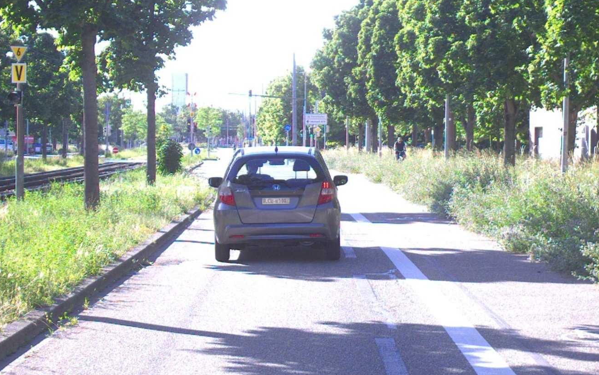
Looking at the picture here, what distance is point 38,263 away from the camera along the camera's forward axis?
53.8 feet

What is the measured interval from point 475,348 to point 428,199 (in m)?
27.8

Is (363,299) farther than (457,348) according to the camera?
Yes

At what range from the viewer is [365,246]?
24284 mm

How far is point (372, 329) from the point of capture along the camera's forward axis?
1335 cm

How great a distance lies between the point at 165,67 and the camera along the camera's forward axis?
3875 centimetres

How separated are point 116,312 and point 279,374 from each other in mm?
4443

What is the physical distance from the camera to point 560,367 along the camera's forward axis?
10902 mm

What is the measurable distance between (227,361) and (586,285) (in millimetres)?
6964

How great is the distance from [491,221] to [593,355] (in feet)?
48.0

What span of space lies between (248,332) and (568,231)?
8.45m

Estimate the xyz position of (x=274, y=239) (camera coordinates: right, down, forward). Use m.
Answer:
(-0.32, 0.64, 19.65)

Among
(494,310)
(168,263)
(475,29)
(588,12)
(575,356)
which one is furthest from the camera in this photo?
(475,29)

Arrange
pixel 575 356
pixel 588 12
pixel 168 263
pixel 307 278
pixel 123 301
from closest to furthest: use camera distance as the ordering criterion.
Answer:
1. pixel 575 356
2. pixel 123 301
3. pixel 307 278
4. pixel 168 263
5. pixel 588 12

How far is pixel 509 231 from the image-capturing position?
80.8 ft

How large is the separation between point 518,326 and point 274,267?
6.79 metres

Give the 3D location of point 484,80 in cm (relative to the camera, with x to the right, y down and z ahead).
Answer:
(723, -416, 6121)

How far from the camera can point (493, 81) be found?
6072cm

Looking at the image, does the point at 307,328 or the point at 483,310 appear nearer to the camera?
the point at 307,328

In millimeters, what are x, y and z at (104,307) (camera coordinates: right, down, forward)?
(-1866, 1137, 15076)

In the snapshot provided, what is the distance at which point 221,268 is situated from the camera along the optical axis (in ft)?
65.0

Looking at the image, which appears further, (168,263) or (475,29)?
(475,29)

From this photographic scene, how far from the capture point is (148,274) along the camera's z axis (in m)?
19.0
